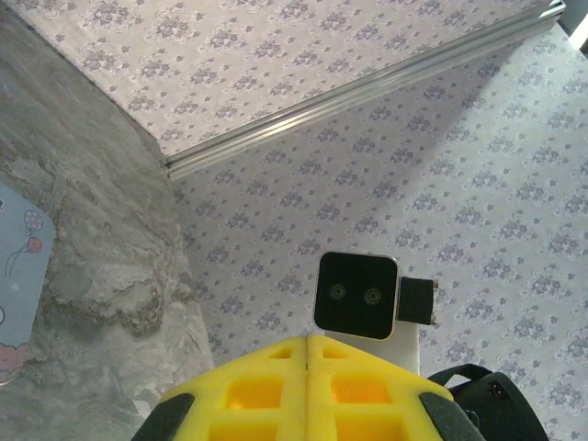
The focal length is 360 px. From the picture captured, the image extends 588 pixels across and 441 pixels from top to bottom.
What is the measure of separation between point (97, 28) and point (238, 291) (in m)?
0.523

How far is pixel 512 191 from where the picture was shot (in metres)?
0.725

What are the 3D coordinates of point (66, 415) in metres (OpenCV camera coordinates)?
(-0.206, 0.173, 0.316)

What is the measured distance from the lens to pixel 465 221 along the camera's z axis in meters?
0.725

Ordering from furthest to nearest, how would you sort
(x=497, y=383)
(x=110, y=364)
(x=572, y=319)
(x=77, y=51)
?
(x=572, y=319)
(x=77, y=51)
(x=110, y=364)
(x=497, y=383)

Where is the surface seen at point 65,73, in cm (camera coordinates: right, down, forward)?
(-34.1, -21.5, 52.2)

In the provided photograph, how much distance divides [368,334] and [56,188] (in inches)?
15.92

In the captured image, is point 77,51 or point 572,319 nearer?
point 77,51

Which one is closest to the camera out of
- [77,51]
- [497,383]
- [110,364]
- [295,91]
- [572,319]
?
[497,383]

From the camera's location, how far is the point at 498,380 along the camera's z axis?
0.221m

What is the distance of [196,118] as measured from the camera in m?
0.767

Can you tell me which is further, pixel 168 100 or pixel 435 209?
pixel 435 209

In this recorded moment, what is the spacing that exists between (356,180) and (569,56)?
544 millimetres

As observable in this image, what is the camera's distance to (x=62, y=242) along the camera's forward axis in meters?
0.391

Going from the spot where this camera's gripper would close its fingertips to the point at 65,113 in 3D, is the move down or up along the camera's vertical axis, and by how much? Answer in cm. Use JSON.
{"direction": "up", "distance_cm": 18.1}

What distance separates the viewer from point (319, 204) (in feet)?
2.595

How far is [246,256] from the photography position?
30.87 inches

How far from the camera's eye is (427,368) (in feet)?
2.168

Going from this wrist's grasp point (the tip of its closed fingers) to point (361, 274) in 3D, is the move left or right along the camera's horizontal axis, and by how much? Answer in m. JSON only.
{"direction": "right", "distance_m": 0.031}

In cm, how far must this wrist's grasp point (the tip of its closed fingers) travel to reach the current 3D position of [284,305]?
66.2

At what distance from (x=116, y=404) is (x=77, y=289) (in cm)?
12.8

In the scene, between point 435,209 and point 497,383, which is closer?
point 497,383

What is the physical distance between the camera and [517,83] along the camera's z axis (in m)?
0.789

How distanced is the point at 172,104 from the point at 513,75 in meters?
0.739

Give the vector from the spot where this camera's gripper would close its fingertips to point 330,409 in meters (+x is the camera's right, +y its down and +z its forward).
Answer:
(0.004, -0.005, -0.035)

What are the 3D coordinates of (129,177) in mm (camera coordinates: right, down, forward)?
(-279, -71, 591)

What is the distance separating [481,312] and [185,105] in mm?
704
